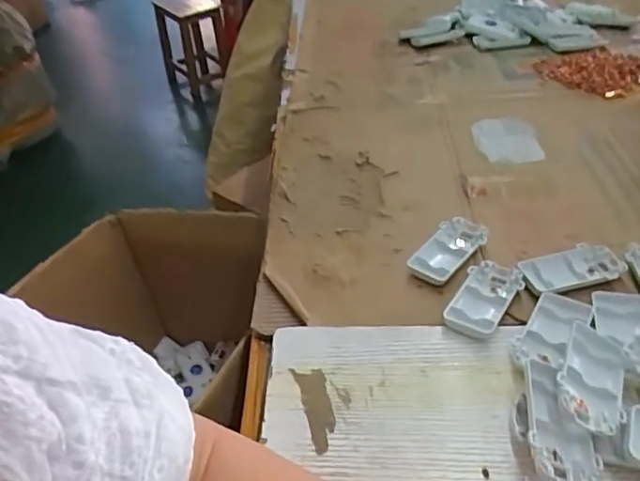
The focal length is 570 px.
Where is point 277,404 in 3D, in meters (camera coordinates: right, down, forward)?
(-0.035, 0.134, 0.462)

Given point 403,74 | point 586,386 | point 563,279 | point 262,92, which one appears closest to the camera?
point 586,386

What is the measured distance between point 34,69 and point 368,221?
1504 millimetres

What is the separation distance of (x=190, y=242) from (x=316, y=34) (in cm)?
52.9

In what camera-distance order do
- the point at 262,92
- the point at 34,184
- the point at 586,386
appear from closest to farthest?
1. the point at 586,386
2. the point at 262,92
3. the point at 34,184

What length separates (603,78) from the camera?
82.3 cm

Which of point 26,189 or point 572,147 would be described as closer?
point 572,147

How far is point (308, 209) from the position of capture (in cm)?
67.0

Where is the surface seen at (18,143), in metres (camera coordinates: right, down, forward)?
(-0.919, -0.296, 1.724)

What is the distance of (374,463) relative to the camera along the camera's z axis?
417 mm

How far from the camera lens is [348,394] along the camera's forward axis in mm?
462

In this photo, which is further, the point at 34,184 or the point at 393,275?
the point at 34,184

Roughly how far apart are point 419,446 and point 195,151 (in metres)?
1.625

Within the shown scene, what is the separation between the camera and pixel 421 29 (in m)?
1.005

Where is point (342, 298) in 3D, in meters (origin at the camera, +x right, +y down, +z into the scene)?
(0.022, 0.057, 0.561)

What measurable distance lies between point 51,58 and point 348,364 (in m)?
2.211

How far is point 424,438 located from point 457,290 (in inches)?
6.14

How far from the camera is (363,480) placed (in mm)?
409

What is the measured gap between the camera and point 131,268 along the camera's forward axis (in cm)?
90.2

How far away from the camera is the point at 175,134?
76.07 inches

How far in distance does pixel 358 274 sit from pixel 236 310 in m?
0.367

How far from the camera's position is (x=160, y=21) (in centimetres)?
192.0

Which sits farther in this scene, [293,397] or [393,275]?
[393,275]
